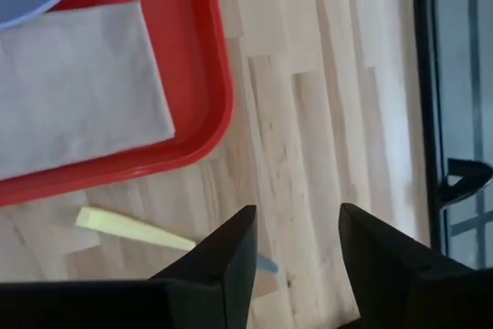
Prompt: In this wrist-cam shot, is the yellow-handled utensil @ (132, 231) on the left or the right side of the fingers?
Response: left

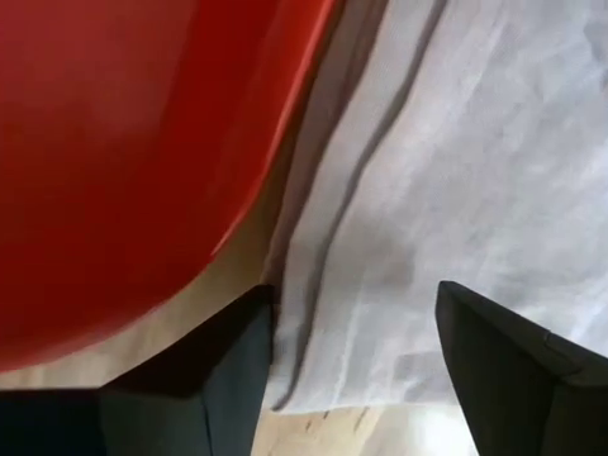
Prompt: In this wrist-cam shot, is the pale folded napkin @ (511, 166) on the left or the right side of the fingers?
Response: right

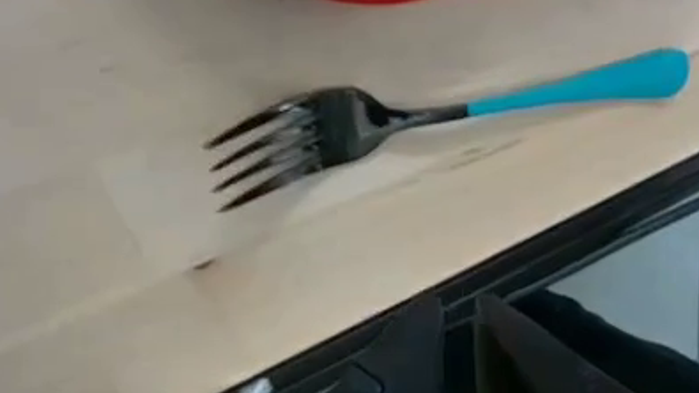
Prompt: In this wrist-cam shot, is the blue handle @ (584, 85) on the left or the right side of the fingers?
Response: right

